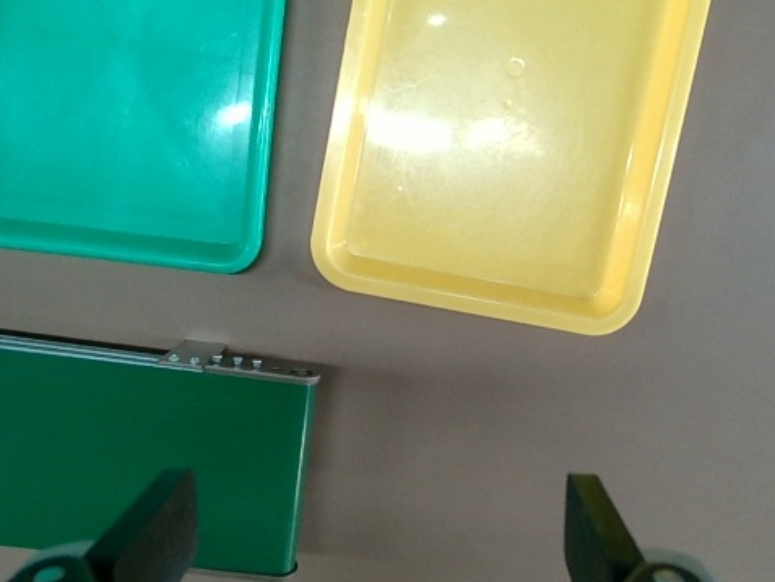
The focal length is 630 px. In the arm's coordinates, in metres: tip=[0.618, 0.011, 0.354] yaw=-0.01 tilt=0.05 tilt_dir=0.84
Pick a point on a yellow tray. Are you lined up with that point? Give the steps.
Yellow tray: at (530, 4)
Where the gripper would land: (397, 299)
Offset right in the image: about 0.109 m
Offset up in the image: about 0.232 m
Image right, in the arm's axes = (cos(yaw), sin(yaw)) = (cos(-0.01), sin(-0.01)) = (1.000, -0.010)
Image up, in the arm's axes = (-sin(yaw), cos(yaw)) = (0.010, 1.000)
Move = offset right * image right + offset up * image up = 0.109 * (1.000, -0.010) + 0.232 * (0.010, 1.000) = (0.111, 0.231) m
New position = tip + move = (0.618, 0.011) + (0.111, 0.231) = (0.729, 0.242) m
Distance to move = sqrt(0.111^2 + 0.231^2) = 0.256 m
Lined up (within 0.02 m)? 0.256 >= 0.02, so no
